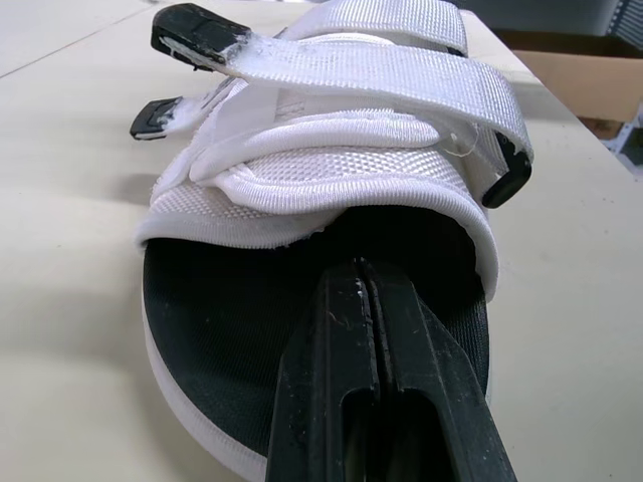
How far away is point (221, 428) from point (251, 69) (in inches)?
3.00

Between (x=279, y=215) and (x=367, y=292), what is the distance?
0.106ft

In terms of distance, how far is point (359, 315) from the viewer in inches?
2.59

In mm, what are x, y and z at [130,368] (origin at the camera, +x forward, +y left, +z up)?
(93, 46, -30)

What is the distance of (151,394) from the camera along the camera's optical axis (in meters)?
0.091

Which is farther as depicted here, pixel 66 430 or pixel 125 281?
pixel 125 281

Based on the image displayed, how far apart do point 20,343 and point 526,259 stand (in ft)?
0.503

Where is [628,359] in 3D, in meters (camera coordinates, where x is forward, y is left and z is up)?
(0.106, -0.084, -0.032)

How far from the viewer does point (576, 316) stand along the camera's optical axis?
0.381 feet

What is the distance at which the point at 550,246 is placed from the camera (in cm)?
14.3

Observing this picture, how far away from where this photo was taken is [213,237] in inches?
3.72

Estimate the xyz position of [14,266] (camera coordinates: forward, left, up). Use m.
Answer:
(0.120, 0.095, -0.007)

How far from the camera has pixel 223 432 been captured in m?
0.085

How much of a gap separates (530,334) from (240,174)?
0.292 ft

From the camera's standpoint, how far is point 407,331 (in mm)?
62

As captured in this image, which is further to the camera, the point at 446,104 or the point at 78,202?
the point at 78,202

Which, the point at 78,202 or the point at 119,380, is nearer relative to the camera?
the point at 119,380

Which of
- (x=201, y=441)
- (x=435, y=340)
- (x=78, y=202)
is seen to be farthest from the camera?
(x=78, y=202)

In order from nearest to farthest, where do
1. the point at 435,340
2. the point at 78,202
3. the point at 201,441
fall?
the point at 435,340 → the point at 201,441 → the point at 78,202

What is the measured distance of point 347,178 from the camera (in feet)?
0.269

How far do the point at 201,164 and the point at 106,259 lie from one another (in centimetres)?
5.2

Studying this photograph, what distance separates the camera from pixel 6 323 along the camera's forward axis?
0.342 ft

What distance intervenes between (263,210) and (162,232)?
34 mm
